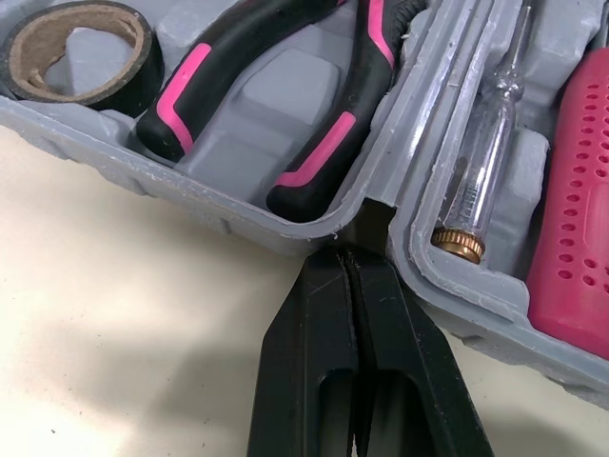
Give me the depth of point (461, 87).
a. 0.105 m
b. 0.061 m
a. 0.105 m
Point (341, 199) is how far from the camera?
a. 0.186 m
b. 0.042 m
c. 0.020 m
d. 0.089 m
d. 0.089 m
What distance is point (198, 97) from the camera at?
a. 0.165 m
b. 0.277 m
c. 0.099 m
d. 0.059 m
c. 0.099 m
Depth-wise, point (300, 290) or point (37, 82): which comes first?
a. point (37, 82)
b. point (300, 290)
b. point (300, 290)
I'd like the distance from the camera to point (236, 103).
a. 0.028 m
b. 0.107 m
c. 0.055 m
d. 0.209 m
b. 0.107 m
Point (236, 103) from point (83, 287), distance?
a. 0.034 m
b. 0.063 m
b. 0.063 m
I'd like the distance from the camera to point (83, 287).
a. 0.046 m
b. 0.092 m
b. 0.092 m
